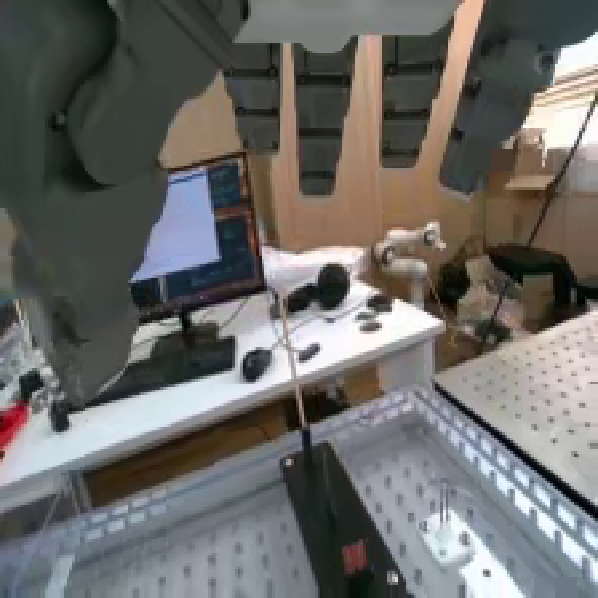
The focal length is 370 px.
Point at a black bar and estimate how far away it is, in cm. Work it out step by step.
Location: (332, 513)
Opposite edges: (302, 540), (368, 518)
Size in the image = sqrt((368 - 302)^2 + (540 - 518)^2) = 70 px
Real size: about 6.7 cm
Depth = focal length * real size / size in the image = 370 * 6.7 / 70 = 35.4 cm
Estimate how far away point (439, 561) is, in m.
0.314
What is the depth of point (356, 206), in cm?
275.7
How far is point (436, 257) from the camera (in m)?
3.171
